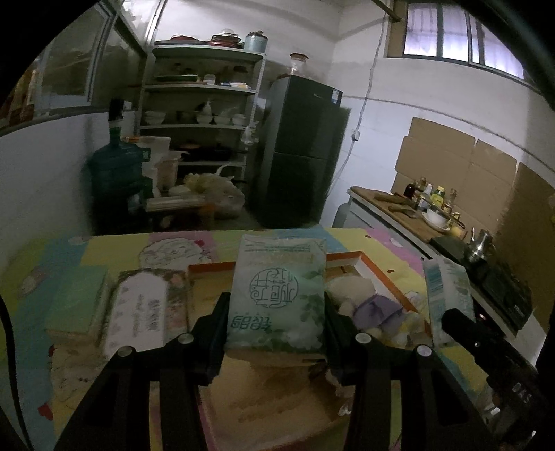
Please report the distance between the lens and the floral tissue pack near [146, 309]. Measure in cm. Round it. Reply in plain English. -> Depth: 16 cm.
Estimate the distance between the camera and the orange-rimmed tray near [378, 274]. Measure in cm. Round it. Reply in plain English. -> 33 cm, roughly.
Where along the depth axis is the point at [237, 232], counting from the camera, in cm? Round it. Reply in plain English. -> Its depth is about 41 cm.
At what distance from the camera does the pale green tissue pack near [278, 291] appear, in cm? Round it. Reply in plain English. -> The camera is 10 cm from the pale green tissue pack near [278, 291].
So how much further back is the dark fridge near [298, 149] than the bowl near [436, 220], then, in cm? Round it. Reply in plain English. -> Looks like 89 cm.
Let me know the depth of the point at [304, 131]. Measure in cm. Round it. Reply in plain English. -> Roughly 167 cm.
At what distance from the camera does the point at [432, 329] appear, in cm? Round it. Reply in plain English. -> Depth: 12 cm.
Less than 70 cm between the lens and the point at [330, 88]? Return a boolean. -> false
